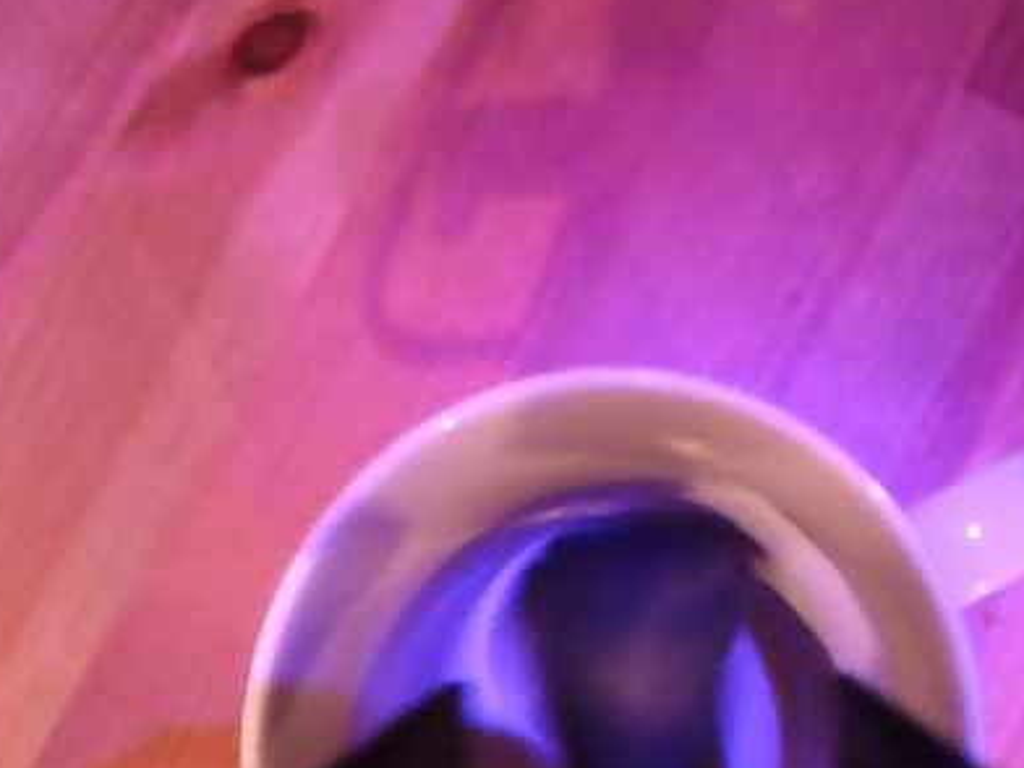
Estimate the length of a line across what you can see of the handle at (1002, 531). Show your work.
Actual size ≈ 1.3 cm
Edges: (974, 474), (1023, 573)
Size in the image = sqrt((1023 - 974)^2 + (573 - 474)^2) = 110 px
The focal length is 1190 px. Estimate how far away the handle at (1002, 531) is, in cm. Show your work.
Depth = focal length * actual size / size in the image = 1190 * 1.3 / 110 = 14.1 cm
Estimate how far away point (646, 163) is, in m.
0.219
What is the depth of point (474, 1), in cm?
22.5
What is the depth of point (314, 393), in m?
0.214
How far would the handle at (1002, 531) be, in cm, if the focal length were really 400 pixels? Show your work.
Depth = focal length * actual size / size in the image = 400 * 1.3 / 110 = 4.7 cm
